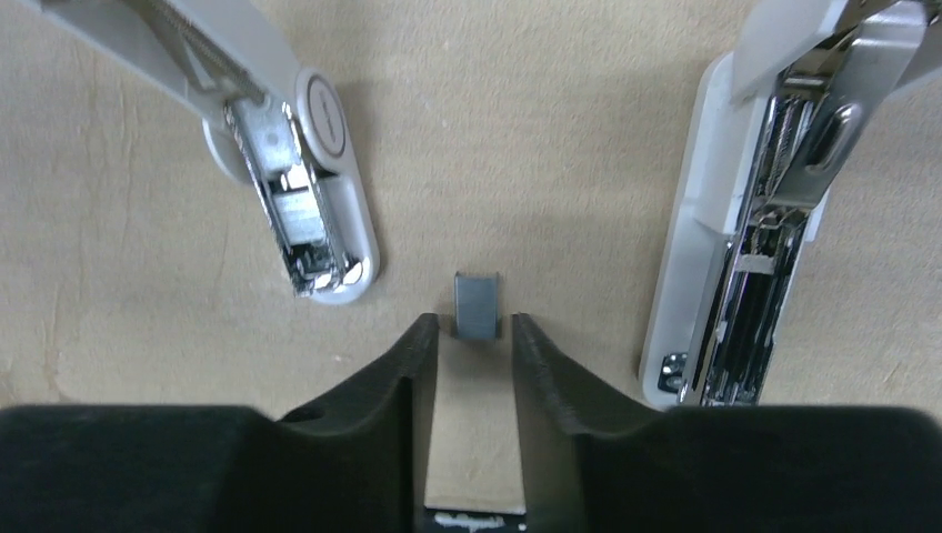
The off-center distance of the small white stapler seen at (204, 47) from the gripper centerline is 2.0 inches to the left.
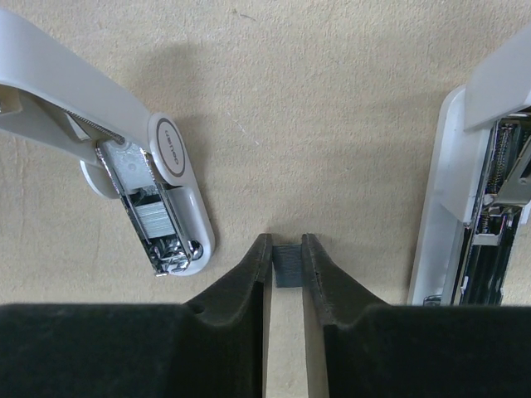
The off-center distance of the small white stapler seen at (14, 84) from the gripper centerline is 2.0 inches to the left.
